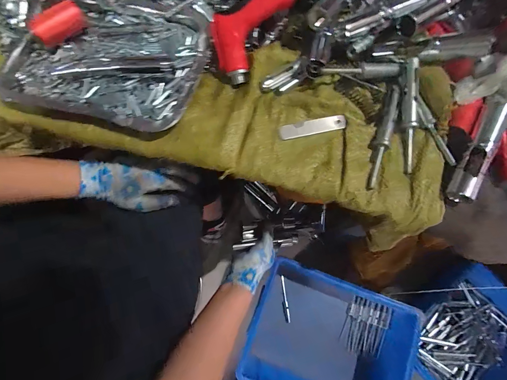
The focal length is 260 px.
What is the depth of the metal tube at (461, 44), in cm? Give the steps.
Endpoints: (421, 51), (493, 44)
Actual size ~ 8.8 cm
Size in pixels = sqrt((493 - 421)**2 + (51 - 44)**2) = 72 px
Distance = focal length * actual size / size in pixels = 260 * 8.8 / 72 = 31.8 cm
